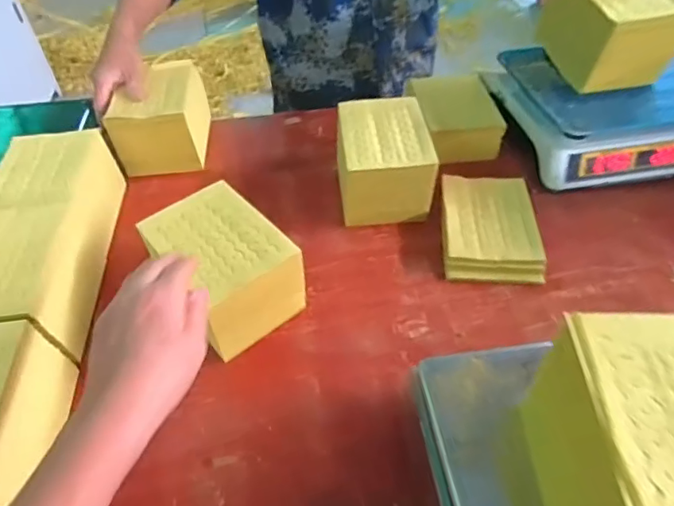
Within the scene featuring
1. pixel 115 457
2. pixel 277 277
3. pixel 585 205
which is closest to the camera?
pixel 115 457

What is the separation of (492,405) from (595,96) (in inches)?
20.38

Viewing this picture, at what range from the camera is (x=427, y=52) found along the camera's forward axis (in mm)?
1070

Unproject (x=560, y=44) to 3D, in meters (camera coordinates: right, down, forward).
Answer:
(0.328, -0.306, 0.742)

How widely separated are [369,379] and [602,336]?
26.8 cm

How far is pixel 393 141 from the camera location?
2.165ft

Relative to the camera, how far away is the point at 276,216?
702mm

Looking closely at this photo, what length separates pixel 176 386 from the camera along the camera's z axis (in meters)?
0.329

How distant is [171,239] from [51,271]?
0.432 ft

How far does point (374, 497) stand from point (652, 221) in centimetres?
52.2

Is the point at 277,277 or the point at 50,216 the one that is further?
the point at 50,216

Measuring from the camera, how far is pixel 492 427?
396 mm

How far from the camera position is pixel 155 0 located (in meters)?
0.833

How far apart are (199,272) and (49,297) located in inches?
6.46

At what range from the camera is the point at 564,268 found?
63.1cm

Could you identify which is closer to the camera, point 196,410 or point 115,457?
point 115,457

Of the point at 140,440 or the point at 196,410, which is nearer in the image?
the point at 140,440

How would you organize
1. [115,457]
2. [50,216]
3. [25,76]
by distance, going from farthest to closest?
[25,76]
[50,216]
[115,457]

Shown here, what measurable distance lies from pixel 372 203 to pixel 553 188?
25.8 centimetres

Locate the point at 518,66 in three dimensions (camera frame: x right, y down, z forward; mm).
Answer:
(273, -281, 758)

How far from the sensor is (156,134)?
0.730 m

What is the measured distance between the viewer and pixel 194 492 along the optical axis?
466 millimetres

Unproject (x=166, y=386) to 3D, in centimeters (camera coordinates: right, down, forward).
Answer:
(-11.2, 8.7, 32.2)
